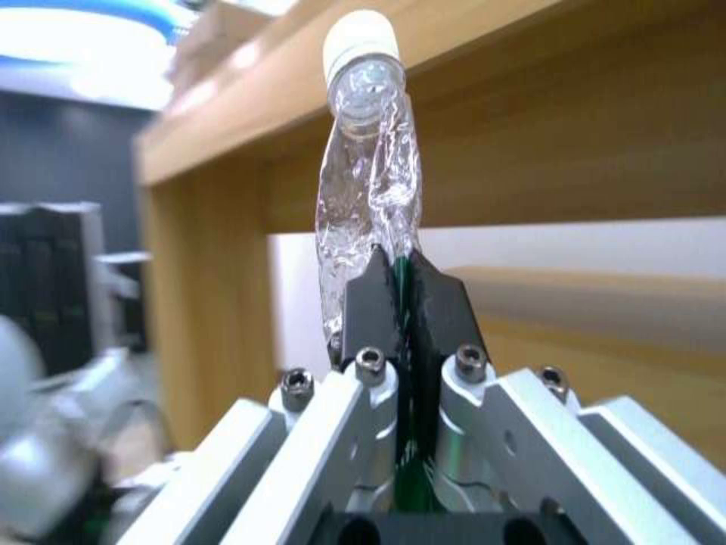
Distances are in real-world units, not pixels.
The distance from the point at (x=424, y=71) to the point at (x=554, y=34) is 77 mm.
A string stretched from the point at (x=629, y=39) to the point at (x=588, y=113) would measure 42 mm.
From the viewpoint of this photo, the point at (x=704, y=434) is 240 mm away.
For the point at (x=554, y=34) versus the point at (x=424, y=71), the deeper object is the point at (x=424, y=71).
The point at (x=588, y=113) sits 261 mm from the camera.
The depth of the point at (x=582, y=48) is 239 mm.
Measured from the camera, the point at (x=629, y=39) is 227 mm away.
